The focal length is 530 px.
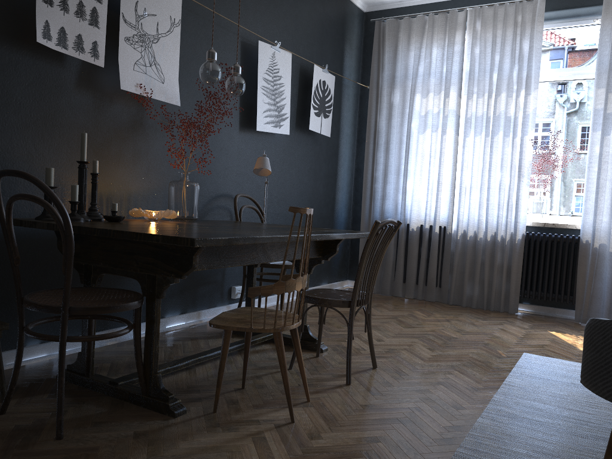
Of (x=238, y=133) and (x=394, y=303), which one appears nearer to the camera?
(x=238, y=133)

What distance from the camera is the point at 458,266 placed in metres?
5.02

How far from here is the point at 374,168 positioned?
543 cm

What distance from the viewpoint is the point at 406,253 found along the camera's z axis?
5299 millimetres

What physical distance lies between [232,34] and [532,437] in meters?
3.16

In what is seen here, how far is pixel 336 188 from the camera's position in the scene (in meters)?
5.40

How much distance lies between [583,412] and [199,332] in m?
2.21

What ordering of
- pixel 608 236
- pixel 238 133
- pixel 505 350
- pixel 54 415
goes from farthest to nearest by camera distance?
pixel 608 236, pixel 238 133, pixel 505 350, pixel 54 415

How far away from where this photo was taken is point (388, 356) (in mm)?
3128

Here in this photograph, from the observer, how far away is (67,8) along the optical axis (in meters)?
2.57

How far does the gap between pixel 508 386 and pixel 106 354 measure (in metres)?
2.10

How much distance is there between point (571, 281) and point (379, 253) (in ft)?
8.75

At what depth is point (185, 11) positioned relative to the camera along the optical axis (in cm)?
338

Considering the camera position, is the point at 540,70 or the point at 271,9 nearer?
the point at 271,9

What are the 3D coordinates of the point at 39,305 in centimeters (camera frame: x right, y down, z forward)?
(-95, 24, 189)

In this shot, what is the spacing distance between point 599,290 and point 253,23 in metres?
3.55

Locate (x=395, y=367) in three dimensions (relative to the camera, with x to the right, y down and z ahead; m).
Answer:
(0.50, 0.71, 2.92)

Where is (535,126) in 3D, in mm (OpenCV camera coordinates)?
(2174, -1056, 5014)

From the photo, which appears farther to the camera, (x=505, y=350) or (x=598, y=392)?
(x=505, y=350)

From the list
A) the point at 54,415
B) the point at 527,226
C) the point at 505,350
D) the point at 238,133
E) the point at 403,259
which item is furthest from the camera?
the point at 403,259

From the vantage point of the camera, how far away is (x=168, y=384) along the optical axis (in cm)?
244

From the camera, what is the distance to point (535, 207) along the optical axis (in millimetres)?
4806

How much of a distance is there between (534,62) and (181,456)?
4.38 m
